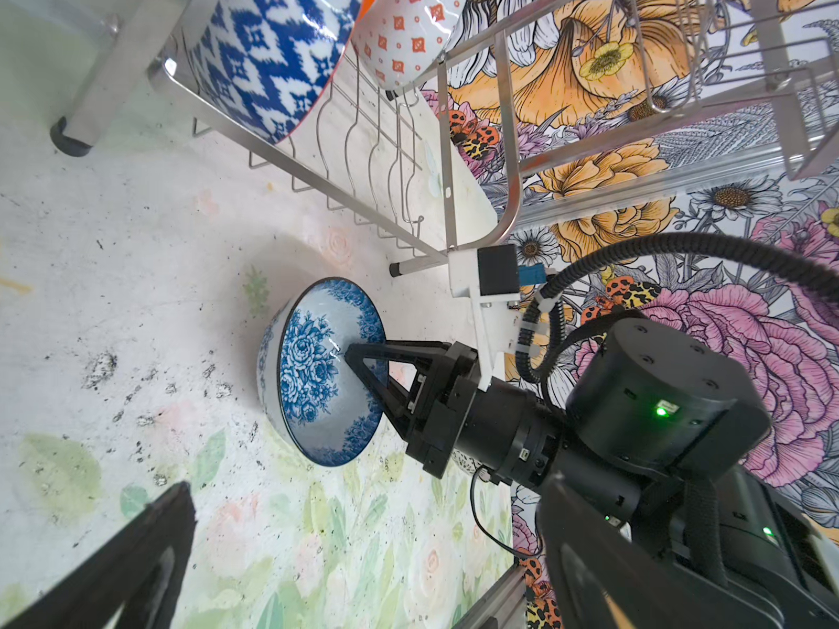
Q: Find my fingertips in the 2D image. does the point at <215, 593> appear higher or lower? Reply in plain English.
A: In the 2D image, the point at <215, 593> appears lower than the fingertips.
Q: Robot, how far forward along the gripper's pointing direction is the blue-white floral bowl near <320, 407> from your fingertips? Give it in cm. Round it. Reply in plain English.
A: Along the tool axis, the blue-white floral bowl near <320, 407> sits beyond the tool tip by 15 cm.
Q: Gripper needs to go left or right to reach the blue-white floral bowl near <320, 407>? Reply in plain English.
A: To grasp the blue-white floral bowl near <320, 407>, the jaws have to slide left.
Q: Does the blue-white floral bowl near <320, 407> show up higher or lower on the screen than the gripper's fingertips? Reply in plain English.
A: The blue-white floral bowl near <320, 407> is higher in the image.
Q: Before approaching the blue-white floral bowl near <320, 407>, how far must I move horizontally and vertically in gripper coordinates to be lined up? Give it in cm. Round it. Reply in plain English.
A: To line the gripper up with the blue-white floral bowl near <320, 407> in its own frame, it should move 3 cm to the left and 10 cm down.
